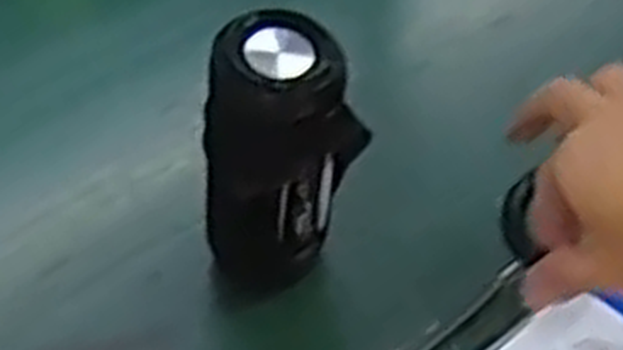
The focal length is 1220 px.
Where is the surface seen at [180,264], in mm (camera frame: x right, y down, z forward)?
(-74, 50, 690)

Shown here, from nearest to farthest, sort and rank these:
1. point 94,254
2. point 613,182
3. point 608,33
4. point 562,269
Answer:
1. point 613,182
2. point 562,269
3. point 94,254
4. point 608,33

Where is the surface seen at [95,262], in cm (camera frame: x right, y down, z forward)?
(-12.2, 4.9, 68.8)

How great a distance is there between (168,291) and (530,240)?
0.209m

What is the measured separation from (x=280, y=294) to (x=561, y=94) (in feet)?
0.621

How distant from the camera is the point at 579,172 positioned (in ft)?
1.771

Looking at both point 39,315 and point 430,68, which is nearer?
point 39,315

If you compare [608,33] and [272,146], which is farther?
[608,33]

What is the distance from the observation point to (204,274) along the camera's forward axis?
0.691 meters

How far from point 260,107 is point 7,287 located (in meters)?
0.229

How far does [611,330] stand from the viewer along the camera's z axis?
0.637 metres

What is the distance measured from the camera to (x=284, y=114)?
580 millimetres

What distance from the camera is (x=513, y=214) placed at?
2.010ft

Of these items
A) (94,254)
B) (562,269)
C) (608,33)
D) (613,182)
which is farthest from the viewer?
(608,33)

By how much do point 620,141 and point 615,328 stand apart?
146mm

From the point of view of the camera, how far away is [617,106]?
0.560 m

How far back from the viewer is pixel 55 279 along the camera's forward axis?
685 millimetres

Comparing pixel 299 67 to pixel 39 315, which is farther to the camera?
pixel 39 315

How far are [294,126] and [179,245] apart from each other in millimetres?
136

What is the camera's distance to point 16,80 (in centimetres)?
118.2

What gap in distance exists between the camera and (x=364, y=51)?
0.907 meters

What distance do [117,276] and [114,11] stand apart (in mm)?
557

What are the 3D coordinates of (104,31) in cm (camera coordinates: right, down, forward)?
(-19.8, -13.7, 116.2)
